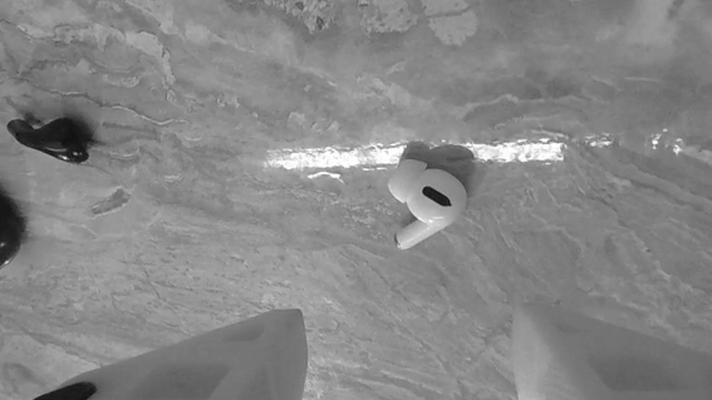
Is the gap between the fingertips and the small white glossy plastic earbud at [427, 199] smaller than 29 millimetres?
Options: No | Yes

No

